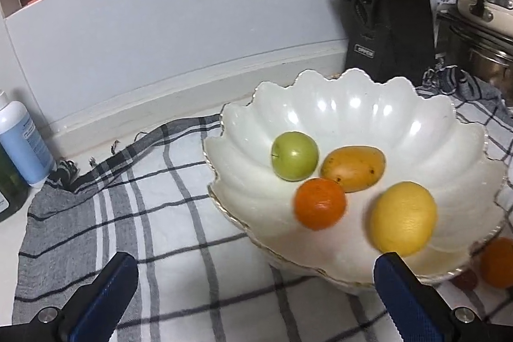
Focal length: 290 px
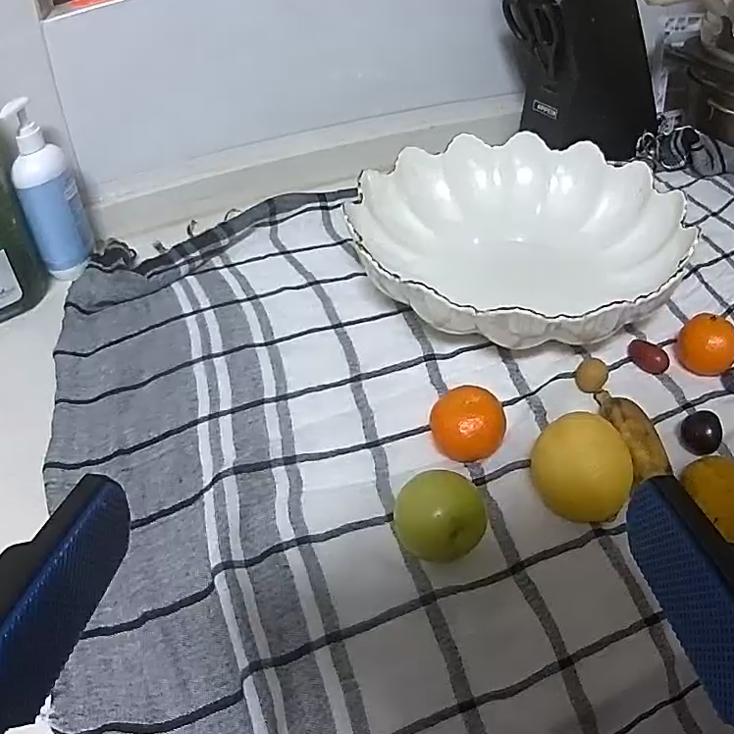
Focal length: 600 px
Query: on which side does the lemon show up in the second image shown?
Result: right
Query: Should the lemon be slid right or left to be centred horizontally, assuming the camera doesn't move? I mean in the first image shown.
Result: left
